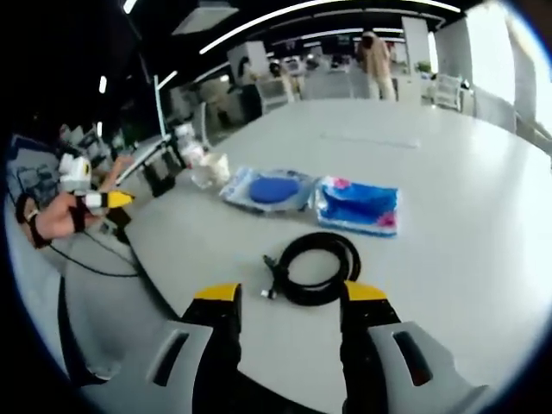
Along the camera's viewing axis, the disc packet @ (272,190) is 14.2 inches out.
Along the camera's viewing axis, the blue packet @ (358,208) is 10.6 inches out.
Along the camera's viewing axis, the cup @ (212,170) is 14.8 inches out.
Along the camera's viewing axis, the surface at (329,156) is 17.0 inches out.
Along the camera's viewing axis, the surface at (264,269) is 9.6 inches out.
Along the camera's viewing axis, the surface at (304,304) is 7.3 inches out.
